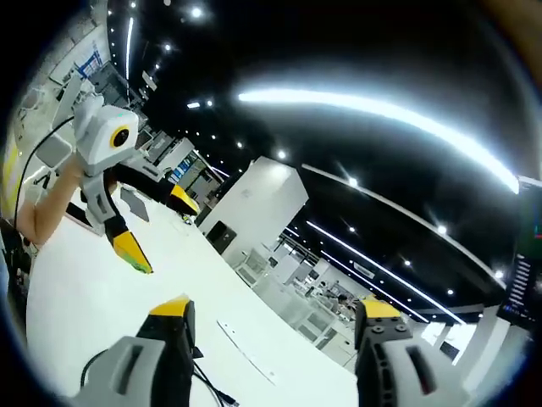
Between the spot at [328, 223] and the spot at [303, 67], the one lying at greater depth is the spot at [328, 223].
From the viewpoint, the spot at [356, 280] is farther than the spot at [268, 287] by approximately 3.09 m.
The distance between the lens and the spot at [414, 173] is 1.95 m.
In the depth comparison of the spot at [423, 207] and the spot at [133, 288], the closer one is the spot at [133, 288].
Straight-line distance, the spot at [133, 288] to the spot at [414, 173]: 3.03 m.
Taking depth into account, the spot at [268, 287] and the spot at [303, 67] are 3.20 m apart.
